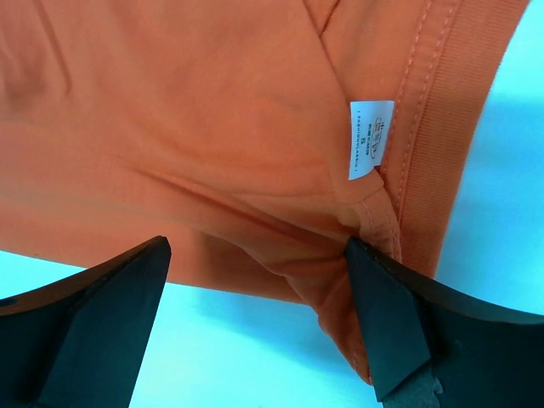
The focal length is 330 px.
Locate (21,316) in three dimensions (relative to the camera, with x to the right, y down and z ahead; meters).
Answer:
(-0.048, 0.020, 0.063)

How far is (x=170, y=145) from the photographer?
0.16 m

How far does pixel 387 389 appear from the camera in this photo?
0.10m

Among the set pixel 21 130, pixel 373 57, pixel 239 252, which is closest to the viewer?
pixel 373 57

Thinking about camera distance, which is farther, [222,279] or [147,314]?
[222,279]

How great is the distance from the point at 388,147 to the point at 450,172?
0.02m

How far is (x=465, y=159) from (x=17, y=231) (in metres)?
0.26

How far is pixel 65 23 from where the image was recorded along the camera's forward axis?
0.541 ft

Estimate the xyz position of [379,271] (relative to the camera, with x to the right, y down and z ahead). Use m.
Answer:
(0.035, 0.021, 0.109)

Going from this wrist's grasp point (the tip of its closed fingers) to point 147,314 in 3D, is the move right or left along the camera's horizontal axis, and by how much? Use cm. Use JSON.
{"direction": "left", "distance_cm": 4.1}

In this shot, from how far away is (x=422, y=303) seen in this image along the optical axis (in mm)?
80

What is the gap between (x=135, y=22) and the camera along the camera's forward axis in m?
0.15

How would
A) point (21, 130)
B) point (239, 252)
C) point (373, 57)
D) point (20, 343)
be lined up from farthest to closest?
point (21, 130), point (239, 252), point (373, 57), point (20, 343)

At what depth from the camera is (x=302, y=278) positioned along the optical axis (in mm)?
152

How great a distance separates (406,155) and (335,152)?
1.05 inches

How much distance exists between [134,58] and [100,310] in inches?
4.78

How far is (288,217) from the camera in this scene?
14.8 cm

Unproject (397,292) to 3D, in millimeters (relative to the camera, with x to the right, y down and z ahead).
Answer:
(36, 24, 94)

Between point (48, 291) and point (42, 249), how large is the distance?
0.16m

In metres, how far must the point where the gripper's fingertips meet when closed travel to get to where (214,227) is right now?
0.03

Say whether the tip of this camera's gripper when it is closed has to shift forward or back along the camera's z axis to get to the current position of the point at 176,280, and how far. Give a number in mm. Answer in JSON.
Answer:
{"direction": "forward", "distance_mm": 37}

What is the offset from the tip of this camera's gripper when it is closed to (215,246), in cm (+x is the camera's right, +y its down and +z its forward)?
(-2.3, 0.3, 2.2)

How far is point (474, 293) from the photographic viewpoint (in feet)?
0.44

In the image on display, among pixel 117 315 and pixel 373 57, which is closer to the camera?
pixel 117 315

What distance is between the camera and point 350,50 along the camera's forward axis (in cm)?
12.4

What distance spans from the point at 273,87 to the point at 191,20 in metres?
0.05

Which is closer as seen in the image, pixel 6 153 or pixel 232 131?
pixel 232 131
